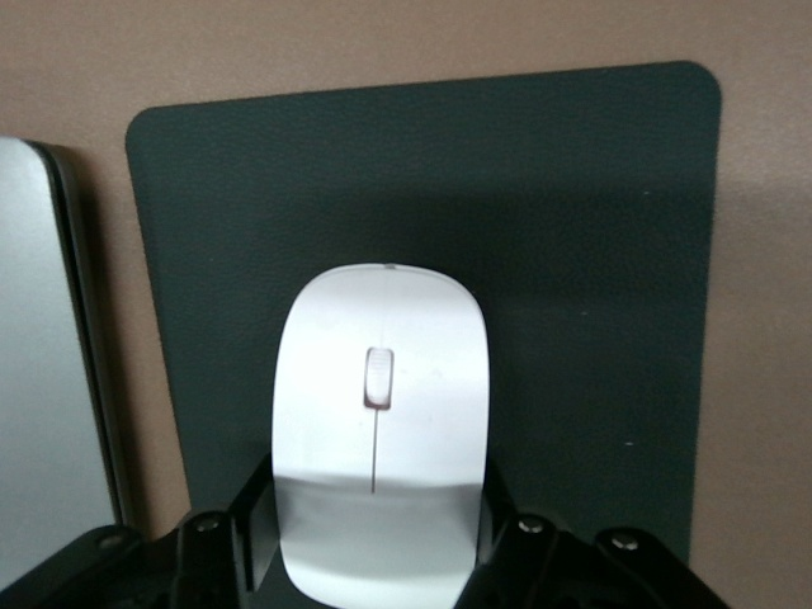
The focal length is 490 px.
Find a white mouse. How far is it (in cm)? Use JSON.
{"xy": [378, 443], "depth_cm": 12.4}
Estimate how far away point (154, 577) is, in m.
0.103
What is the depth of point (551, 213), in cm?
13.6
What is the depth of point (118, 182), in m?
0.142
